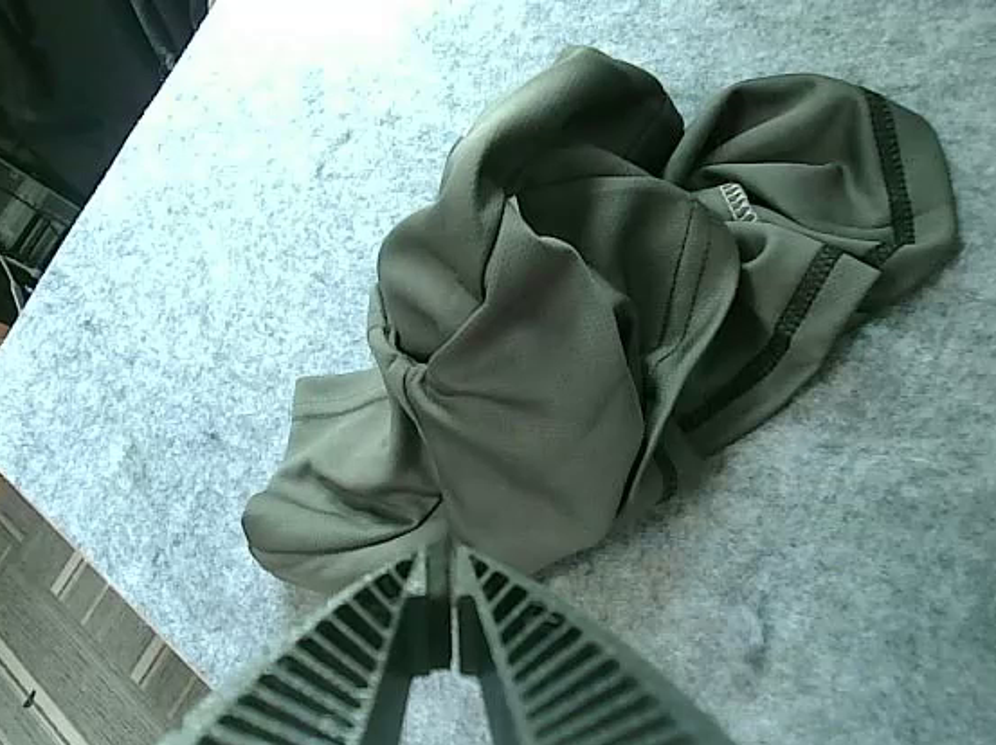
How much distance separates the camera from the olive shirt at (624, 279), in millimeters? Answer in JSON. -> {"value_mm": 242}
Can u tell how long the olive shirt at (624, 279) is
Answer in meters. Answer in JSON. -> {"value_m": 0.252}
